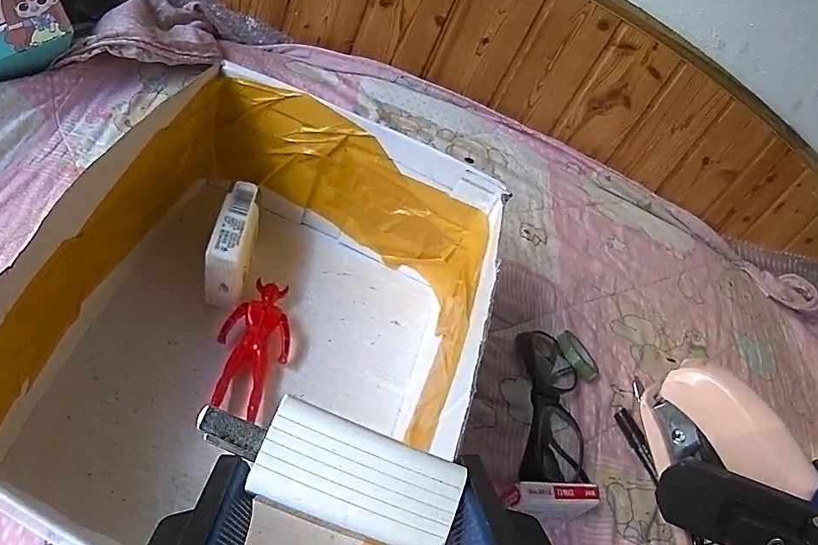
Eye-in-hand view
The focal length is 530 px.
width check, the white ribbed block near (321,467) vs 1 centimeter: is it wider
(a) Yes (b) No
(a)
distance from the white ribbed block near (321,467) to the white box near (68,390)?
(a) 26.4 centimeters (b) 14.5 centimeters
(a)
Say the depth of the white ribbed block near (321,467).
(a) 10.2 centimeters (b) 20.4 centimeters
(a)
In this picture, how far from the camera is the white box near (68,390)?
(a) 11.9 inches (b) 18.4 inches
(a)
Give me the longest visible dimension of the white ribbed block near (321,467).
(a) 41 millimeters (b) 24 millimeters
(a)
